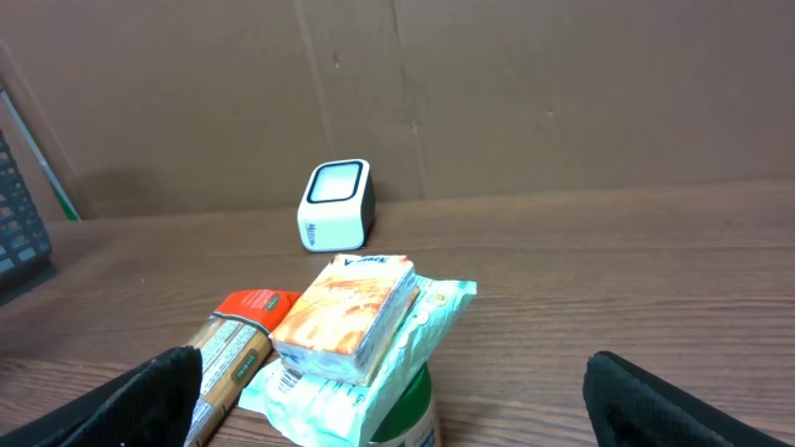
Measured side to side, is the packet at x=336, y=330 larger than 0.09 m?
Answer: no
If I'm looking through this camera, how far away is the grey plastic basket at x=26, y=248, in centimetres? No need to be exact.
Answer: about 59 cm
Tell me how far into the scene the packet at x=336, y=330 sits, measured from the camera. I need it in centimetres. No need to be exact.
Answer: about 19 cm
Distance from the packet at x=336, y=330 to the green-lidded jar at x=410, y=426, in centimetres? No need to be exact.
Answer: about 7 cm
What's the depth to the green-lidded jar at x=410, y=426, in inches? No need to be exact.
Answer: about 8 in
